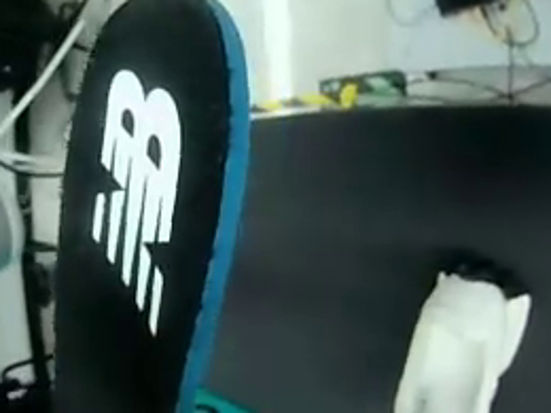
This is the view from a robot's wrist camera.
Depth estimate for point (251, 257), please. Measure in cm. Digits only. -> 56.6
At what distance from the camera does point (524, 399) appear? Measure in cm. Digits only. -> 34.7
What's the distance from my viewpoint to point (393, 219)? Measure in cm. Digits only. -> 44.2
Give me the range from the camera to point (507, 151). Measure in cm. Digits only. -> 36.4
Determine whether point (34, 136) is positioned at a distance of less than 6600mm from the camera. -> Yes.
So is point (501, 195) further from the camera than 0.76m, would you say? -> No.
